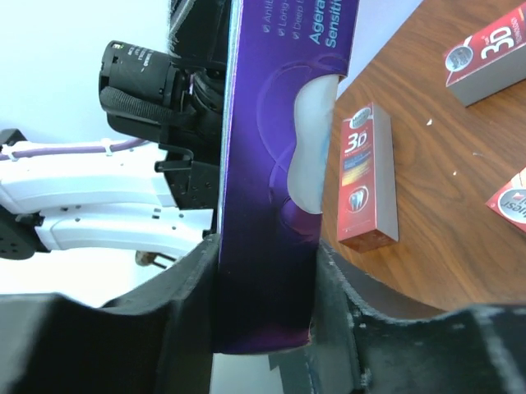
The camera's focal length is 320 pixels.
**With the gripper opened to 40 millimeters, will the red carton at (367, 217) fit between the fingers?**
no

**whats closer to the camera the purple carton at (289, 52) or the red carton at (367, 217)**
the purple carton

